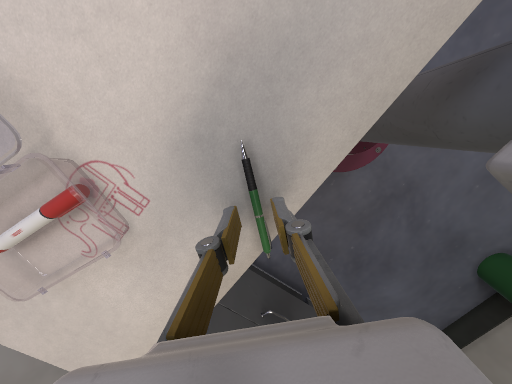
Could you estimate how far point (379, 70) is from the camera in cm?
17.1

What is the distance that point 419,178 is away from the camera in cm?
97.2

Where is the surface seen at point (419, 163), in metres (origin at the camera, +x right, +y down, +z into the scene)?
(0.832, -0.145, 0.948)

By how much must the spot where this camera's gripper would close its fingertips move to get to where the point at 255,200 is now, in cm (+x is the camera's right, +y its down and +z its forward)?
(0.0, -1.7, 3.0)

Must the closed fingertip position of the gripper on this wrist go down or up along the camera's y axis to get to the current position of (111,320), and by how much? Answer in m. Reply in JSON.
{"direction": "down", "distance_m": 0.157}

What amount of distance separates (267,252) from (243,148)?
0.404 ft

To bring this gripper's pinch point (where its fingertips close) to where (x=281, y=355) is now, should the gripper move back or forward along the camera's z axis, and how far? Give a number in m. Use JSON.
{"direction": "back", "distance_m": 0.130}

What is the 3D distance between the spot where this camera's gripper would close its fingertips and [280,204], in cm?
2.8

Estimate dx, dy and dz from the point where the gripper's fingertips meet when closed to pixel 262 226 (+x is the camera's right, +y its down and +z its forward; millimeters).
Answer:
(8, 12, 39)

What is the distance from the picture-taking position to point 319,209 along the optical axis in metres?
1.026

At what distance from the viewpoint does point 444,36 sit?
16.4cm

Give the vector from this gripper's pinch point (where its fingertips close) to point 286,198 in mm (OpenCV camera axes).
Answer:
(35, -19, 39)

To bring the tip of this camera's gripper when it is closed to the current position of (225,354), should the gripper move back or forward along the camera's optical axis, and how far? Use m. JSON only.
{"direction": "back", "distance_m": 0.127}

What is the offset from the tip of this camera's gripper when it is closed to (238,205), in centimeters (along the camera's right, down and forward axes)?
(-2.0, -1.1, 4.2)

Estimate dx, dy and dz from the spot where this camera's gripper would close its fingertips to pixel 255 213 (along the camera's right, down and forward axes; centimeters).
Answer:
(0.0, -0.3, 3.5)

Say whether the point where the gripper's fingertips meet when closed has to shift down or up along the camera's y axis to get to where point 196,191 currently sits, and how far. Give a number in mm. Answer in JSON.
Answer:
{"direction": "up", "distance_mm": 27}

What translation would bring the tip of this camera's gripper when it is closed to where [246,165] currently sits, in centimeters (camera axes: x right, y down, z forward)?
(-0.9, -5.4, 1.9)

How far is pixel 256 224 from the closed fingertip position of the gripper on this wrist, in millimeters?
51
